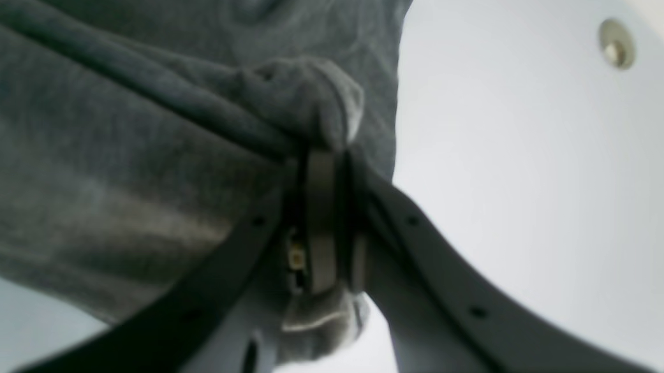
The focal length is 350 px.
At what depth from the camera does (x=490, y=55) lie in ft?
1.102

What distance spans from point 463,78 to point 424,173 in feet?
0.324

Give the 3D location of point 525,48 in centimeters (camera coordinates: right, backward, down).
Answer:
(19.7, -35.3, -14.1)

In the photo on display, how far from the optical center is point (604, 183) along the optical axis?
395 millimetres

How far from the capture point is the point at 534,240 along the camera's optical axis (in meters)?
0.351

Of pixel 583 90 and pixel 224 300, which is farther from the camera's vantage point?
pixel 583 90

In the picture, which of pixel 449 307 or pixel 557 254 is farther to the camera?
pixel 557 254

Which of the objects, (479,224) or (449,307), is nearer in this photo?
(449,307)

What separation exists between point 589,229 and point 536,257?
0.086 meters

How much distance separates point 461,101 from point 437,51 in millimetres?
51

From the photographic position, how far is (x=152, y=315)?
5.8 centimetres

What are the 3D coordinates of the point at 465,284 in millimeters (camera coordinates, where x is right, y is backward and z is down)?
(25, -64, 18)

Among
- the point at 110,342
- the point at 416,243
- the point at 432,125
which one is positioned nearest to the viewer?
the point at 110,342

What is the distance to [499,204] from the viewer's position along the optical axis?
1.109 ft

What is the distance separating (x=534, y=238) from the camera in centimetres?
35.1

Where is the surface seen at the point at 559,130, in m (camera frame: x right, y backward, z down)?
(0.244, -0.370, -0.060)

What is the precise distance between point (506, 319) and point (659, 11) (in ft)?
1.947

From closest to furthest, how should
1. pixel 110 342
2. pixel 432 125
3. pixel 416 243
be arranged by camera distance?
pixel 110 342, pixel 416 243, pixel 432 125

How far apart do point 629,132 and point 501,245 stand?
247mm

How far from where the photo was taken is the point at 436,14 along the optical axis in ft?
1.024

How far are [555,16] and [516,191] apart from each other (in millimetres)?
198

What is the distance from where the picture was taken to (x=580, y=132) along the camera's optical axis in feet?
1.253

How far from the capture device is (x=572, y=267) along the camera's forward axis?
14.44 inches
